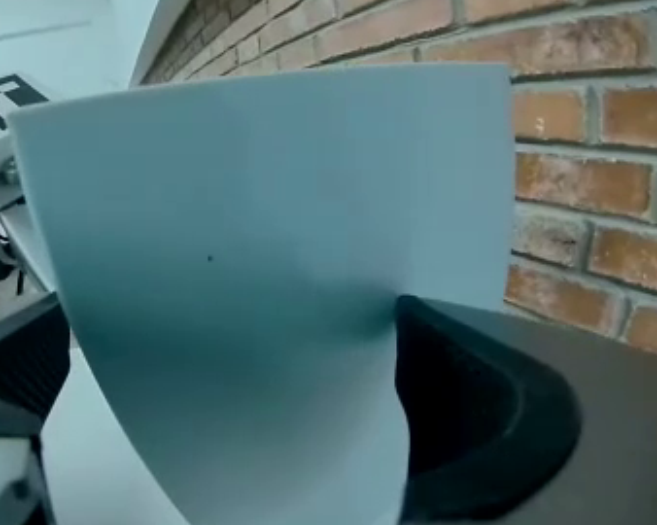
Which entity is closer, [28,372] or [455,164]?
[28,372]

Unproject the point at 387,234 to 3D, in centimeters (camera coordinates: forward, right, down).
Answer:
(8.6, 1.6, -0.7)

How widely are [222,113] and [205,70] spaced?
3.136 ft

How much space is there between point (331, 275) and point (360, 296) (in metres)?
0.014

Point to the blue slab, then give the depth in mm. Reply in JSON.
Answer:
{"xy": [263, 296], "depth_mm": 72}

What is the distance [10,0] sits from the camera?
0.764m

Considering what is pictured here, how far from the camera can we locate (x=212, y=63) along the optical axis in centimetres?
67.8

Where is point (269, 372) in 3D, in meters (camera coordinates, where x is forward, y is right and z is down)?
(0.085, -0.015, 0.031)

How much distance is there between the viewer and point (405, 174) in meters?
0.081

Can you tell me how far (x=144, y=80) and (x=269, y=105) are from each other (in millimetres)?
2352

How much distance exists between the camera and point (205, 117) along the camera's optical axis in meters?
0.047

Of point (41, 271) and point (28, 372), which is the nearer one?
point (28, 372)

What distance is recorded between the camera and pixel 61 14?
1.120m

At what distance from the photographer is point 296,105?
2.23 inches

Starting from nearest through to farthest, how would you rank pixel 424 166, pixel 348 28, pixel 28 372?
pixel 28 372, pixel 424 166, pixel 348 28

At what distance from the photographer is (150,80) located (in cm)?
143.8

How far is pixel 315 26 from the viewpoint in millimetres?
370
